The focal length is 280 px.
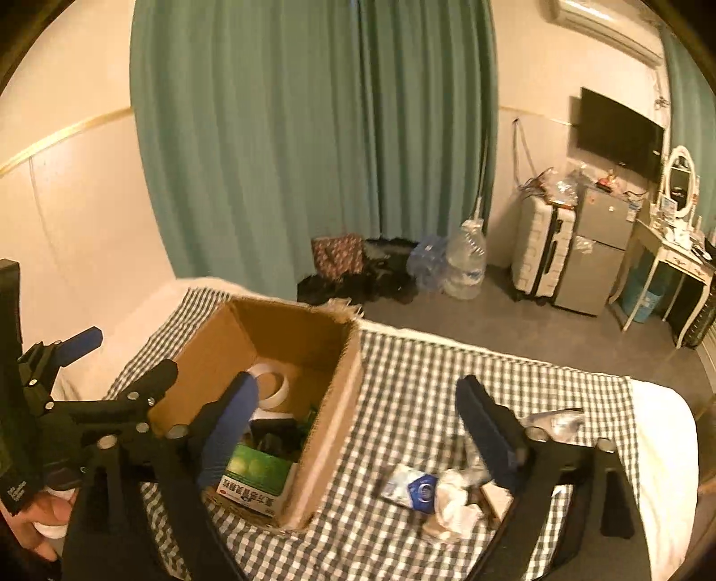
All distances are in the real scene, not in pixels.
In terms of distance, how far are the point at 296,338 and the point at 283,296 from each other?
98.3 cm

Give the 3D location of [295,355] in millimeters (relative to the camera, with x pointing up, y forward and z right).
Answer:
(-93, 454, -105)

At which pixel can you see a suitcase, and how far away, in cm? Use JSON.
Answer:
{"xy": [539, 250], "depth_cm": 130.2}

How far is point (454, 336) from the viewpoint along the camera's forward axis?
1351 millimetres

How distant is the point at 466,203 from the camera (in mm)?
1792

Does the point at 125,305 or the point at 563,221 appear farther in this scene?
the point at 563,221

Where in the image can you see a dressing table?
(671, 255)

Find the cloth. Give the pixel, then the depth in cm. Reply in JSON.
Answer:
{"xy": [416, 380], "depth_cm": 43.7}

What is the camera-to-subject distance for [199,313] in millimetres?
602

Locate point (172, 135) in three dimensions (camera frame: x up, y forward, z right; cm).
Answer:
(52.7, 61.8, -59.3)

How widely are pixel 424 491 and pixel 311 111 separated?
1.589 metres

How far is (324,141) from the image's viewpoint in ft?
4.621

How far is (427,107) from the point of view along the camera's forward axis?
1.501m

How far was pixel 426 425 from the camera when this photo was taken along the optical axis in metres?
0.374

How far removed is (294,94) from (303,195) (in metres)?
0.555

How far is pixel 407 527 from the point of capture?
0.852 feet

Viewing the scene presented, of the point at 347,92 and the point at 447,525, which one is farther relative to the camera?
the point at 347,92

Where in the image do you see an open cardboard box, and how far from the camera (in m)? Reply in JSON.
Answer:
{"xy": [340, 402], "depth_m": 0.304}

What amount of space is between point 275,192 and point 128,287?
76.7cm

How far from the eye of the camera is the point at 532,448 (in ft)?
0.226

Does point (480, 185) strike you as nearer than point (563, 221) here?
No

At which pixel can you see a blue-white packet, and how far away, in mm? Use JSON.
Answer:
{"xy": [414, 490], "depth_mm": 282}

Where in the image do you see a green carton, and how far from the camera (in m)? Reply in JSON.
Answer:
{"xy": [255, 481], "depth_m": 0.253}
